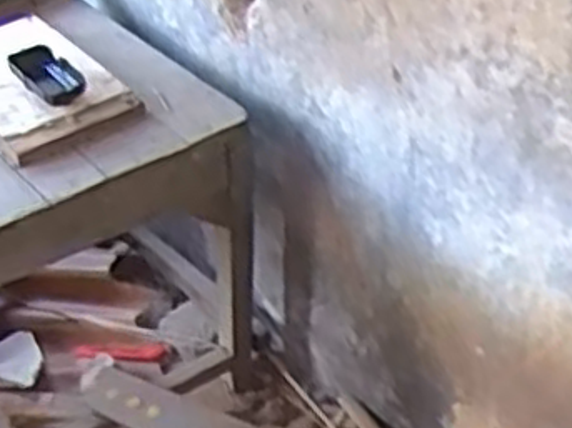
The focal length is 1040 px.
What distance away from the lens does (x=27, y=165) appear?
1.05 m

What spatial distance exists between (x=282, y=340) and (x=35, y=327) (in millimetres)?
369

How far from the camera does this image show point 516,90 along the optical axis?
876mm

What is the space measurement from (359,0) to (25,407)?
0.69 meters

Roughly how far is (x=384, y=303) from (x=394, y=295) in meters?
0.03

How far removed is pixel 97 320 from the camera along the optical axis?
1.43 metres

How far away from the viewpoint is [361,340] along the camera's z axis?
4.067 feet

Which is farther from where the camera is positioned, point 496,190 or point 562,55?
point 496,190

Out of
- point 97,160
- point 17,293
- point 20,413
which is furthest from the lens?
point 17,293

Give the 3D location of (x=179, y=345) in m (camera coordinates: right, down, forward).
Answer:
(-0.144, 0.178, 1.393)

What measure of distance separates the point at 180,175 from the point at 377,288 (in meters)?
0.27

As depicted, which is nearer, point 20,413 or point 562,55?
point 562,55

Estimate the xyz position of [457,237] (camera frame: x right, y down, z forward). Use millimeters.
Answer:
(167, 23, 1026)

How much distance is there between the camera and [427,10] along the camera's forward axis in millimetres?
917

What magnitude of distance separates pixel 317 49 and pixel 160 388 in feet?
1.59

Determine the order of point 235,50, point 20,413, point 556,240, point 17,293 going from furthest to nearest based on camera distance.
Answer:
1. point 17,293
2. point 20,413
3. point 235,50
4. point 556,240

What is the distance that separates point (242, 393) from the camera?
4.516 ft

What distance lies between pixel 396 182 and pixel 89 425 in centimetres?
49.6

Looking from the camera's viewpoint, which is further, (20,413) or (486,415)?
(20,413)

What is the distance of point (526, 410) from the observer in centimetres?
105.6

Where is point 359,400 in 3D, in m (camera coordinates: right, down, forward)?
(0.091, 0.232, 1.301)

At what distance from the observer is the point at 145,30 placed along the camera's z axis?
1273 millimetres

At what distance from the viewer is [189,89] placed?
3.767ft
